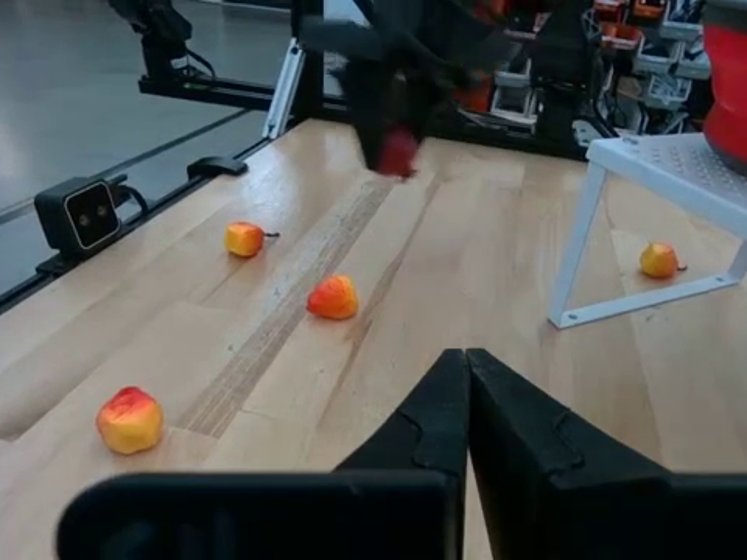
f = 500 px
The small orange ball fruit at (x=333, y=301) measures 32 millimeters across.
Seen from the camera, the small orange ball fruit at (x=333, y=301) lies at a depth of 347 millimeters.
